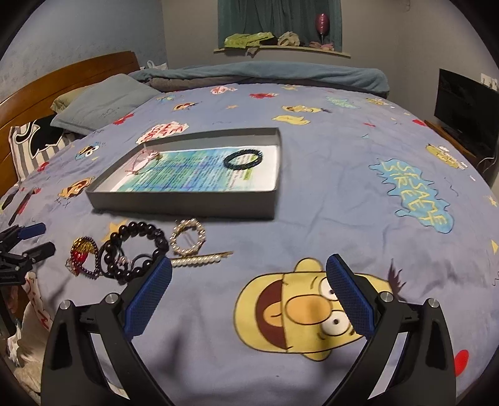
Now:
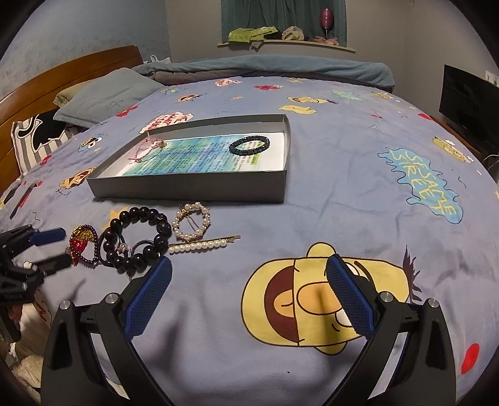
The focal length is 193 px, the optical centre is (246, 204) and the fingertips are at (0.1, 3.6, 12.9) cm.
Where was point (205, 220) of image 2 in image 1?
[200, 236]
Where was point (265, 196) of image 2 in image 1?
[257, 213]
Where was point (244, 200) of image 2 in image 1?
[237, 216]
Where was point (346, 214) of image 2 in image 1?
[334, 229]
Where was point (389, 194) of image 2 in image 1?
[378, 207]
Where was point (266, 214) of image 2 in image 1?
[257, 230]
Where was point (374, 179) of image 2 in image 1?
[363, 192]
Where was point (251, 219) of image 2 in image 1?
[243, 235]
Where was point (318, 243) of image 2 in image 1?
[306, 258]
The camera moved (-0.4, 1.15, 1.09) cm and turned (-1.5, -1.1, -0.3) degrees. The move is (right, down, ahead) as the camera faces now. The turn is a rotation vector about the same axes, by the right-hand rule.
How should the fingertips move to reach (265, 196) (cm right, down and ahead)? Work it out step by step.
In image 1: (257, 213)
Lens distortion: small
Without the rotation = (257, 213) rotated by (1.5, 1.1, 0.3) degrees = (261, 208)
Disparity in y = 208 - 196 = 12 px
Pixels from centre = 208 - 204 = 4 px
Depth = (focal length * move down - pixels from centre * move ahead) / disparity = (193 * 1.15 - 4 * 1.09) / 12 = (221.95 - 4.36) / 12 = 217.59 / 12 = 18.1 cm
Right of the camera = (x - centre x) * depth / focal length = (265 - 246) * 18.1 / 193 = 1.8 cm
Down from the camera = (y - centre y) * depth / focal length = (196 - 204) * 18.1 / 193 = -0.8 cm
From the fingertips = (right, down, depth) - fingertips = (1.8, -0.8, 18.1) - (0.1, 3.6, 12.9) = (1.7, -4.4, 5.2) cm
Between the fingers? no
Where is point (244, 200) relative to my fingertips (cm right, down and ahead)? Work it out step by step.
In image 1: (237, 216)
Lens distortion: small
Without the rotation = (237, 216) rotated by (1.5, 1.1, 0.3) degrees = (241, 211)
Disparity in y = 211 - 200 = 11 px
Pixels from centre = 211 - 204 = 7 px
Depth = (focal length * move down - pixels from centre * move ahead) / disparity = (193 * 1.15 - 7 * 1.09) / 11 = (221.95 - 7.63) / 11 = 214.32 / 11 = 19.5 cm
Right of the camera = (x - centre x) * depth / focal length = (244 - 246) * 19.5 / 193 = -0.2 cm
Down from the camera = (y - centre y) * depth / focal length = (200 - 204) * 19.5 / 193 = -0.4 cm
From the fingertips = (right, down, depth) - fingertips = (-0.2, -0.4, 19.5) - (0.1, 3.6, 12.9) = (-0.3, -4.0, 6.6) cm
Between the fingers? no
